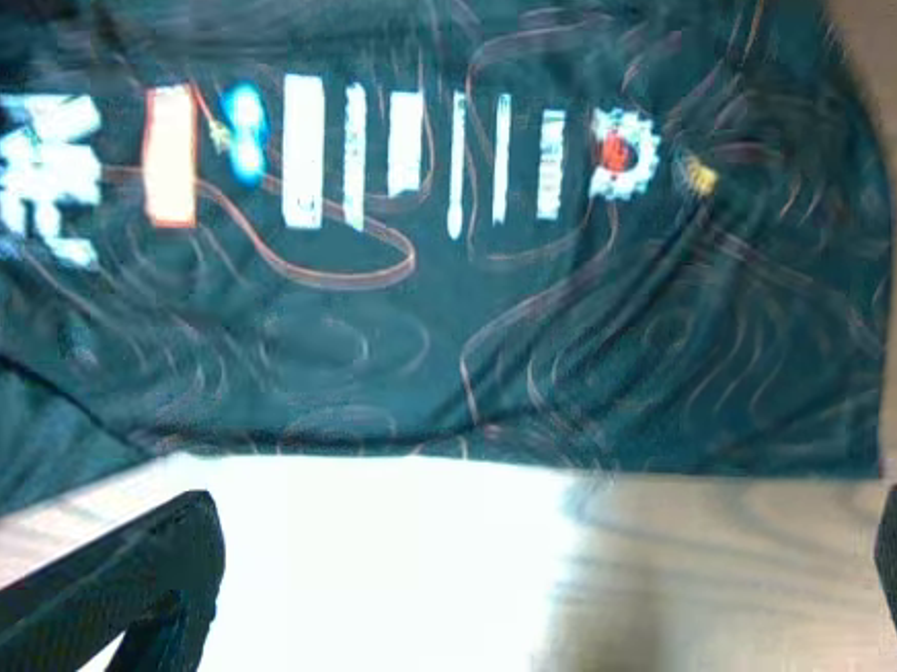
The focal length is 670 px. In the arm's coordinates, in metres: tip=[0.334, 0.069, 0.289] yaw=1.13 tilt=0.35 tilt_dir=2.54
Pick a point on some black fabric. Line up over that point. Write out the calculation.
Black fabric: pixel (643, 333)
Spot straight below the gripper: (517, 318)
Gap right in the image ≈ 0.075 m
Gap up in the image ≈ -0.010 m
Image right, in the arm's axes = (cos(yaw), sin(yaw)) = (cos(1.13), sin(1.13)) = (0.427, 0.904)
Image up, in the arm's axes = (-sin(yaw), cos(yaw)) = (-0.904, 0.427)
Move = gap right · image right + gap up · image up = 0.075 · (0.427, 0.904) + (-0.010) · (-0.904, 0.427) = (0.041, 0.064) m
New position = tip + move = (0.334, 0.069) + (0.041, 0.064) = (0.375, 0.133) m
Length of the move = √(0.041² + 0.064²) = 0.076 m
Lined up before moving (within 0.02 m)? 0.076 ≥ 0.02, so no
